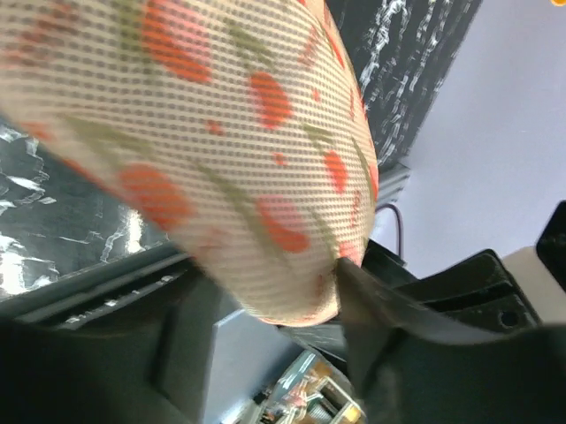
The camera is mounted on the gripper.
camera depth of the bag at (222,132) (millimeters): 103
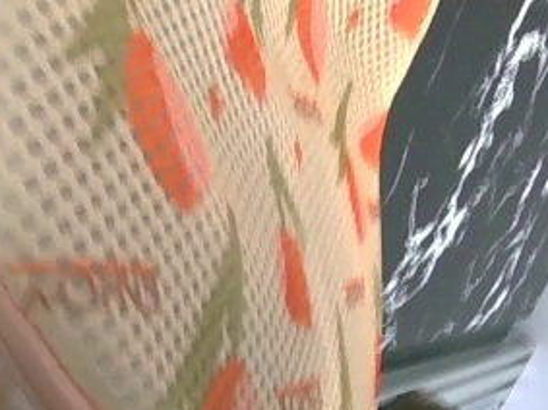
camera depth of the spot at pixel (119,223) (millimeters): 99
